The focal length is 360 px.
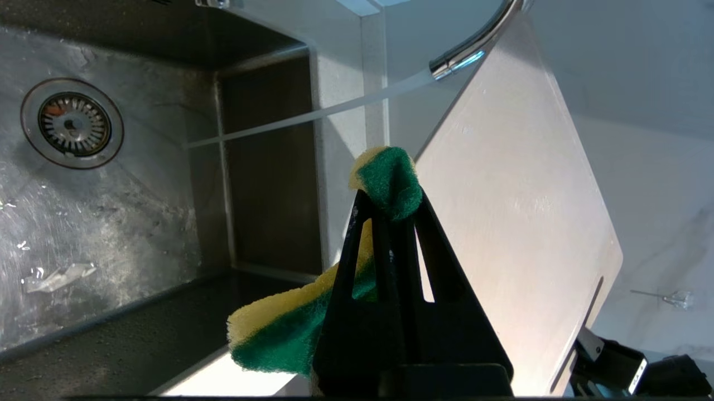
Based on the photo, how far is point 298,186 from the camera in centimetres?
63.2

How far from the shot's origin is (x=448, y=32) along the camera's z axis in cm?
65.3

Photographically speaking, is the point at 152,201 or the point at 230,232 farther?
the point at 230,232

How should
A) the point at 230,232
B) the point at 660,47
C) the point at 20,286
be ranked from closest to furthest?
the point at 20,286
the point at 660,47
the point at 230,232

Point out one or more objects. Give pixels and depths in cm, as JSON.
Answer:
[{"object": "spout", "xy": [454, 60], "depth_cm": 33.7}]

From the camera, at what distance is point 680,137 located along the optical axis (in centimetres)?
53.0

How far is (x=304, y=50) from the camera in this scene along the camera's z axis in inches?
23.29

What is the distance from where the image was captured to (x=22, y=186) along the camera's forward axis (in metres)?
0.43

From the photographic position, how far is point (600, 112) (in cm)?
56.5

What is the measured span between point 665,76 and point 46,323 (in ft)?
2.92

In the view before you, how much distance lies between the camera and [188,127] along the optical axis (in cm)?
63.1

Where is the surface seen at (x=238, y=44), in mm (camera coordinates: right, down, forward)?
(-184, -247, 559)

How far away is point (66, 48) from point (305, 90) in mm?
319

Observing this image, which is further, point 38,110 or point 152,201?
point 152,201

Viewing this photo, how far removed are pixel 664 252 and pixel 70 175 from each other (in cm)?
85.1

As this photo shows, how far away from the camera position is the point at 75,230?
47.9 centimetres

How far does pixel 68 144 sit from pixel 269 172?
28.4 cm

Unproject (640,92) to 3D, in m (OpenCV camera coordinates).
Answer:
(0.416, -0.167, 0.536)
